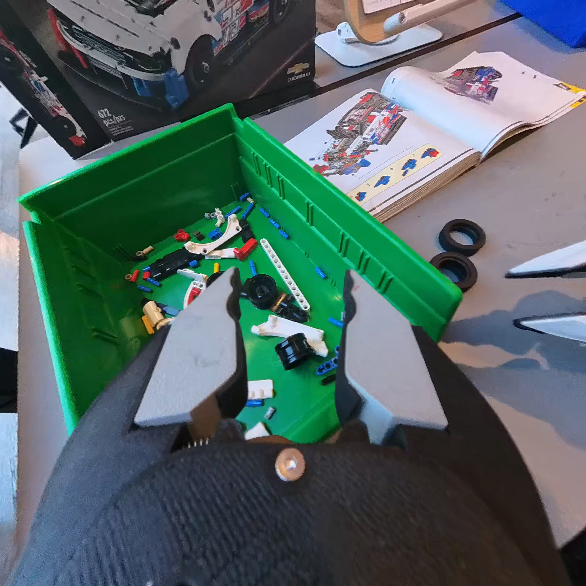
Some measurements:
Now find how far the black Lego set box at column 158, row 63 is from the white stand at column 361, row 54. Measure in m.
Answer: They're about 0.381 m apart.
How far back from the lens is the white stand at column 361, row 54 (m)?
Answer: The camera is 0.487 m from the white stand at column 361, row 54.
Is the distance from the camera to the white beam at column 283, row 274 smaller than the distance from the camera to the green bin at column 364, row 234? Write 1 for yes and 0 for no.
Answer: 0
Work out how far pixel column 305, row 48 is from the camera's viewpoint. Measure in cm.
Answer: 42.2 cm or so.
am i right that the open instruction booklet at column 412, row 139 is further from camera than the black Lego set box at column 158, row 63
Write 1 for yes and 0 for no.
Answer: 0
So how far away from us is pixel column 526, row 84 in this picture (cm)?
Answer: About 40.1 cm from the camera.
